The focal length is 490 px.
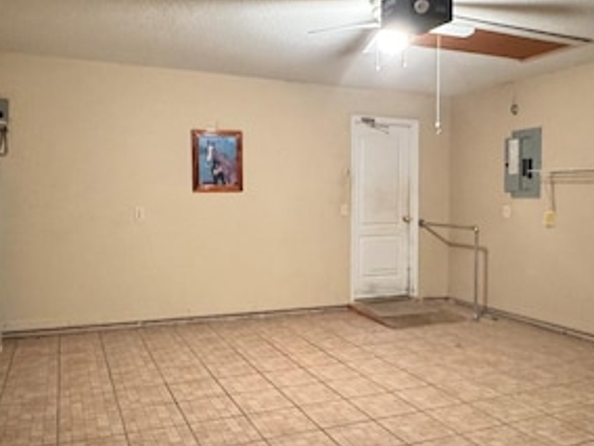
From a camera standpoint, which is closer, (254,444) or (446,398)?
(254,444)

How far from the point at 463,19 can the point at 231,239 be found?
3027 mm

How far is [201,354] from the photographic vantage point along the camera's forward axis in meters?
4.09

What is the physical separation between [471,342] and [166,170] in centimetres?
330

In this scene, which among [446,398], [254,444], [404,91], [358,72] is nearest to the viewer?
[254,444]

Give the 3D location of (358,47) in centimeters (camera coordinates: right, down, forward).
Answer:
(51, -148, 403)

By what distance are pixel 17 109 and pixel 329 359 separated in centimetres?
345

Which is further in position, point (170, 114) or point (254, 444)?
point (170, 114)

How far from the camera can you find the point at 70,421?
285cm

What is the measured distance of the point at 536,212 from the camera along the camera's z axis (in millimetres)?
5048

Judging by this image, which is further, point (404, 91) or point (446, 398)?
point (404, 91)

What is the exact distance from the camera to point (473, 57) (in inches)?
173

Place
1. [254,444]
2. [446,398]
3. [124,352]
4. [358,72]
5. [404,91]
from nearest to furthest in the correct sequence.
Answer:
[254,444] < [446,398] < [124,352] < [358,72] < [404,91]

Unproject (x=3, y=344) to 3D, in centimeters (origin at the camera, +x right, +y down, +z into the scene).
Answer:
(-251, 102, 419)

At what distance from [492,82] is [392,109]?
3.75ft

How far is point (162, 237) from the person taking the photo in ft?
15.9

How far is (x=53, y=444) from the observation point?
258cm

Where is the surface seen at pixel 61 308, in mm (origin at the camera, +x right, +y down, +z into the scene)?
(-2167, 769, 4507)

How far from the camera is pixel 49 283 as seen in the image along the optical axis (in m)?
4.46

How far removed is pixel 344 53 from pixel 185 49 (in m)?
1.37

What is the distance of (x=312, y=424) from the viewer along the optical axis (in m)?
2.88

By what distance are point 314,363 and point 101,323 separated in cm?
213

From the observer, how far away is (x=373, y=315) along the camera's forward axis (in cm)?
528
